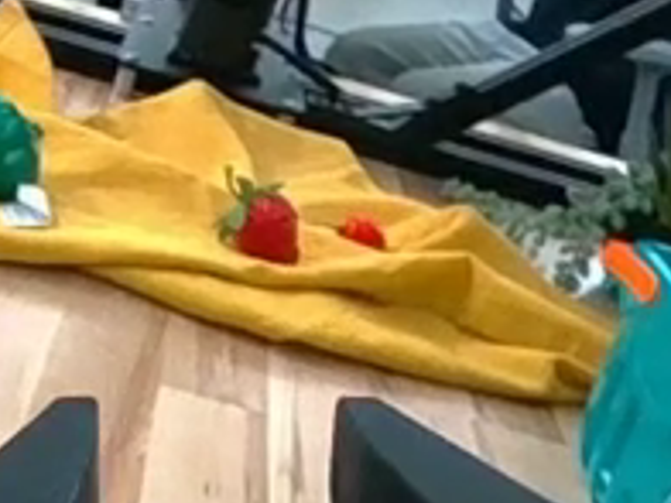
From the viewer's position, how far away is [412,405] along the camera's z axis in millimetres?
482

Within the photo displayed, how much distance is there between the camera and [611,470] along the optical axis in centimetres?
43.4

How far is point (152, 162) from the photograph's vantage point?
55.0 centimetres

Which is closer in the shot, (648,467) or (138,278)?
(648,467)

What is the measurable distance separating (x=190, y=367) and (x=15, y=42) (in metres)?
0.240

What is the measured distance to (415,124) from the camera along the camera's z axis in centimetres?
76.5

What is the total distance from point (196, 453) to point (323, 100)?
405 mm

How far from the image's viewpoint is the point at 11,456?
8.7 cm

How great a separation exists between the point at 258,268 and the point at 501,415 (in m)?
0.123

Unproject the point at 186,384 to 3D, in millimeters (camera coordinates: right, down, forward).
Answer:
(-59, 52, 431)

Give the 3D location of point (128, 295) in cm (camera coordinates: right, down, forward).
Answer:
(-9.1, 1.9, 47.7)

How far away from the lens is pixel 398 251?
552 millimetres

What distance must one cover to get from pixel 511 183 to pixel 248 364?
370 mm

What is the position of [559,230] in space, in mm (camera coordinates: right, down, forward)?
(132, -12, 708)

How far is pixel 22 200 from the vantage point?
1.574ft

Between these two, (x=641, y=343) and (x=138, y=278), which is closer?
(x=641, y=343)

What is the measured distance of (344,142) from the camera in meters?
0.759

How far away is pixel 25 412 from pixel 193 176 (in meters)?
0.203

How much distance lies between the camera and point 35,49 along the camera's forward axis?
0.584 metres

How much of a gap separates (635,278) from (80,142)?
0.888 ft
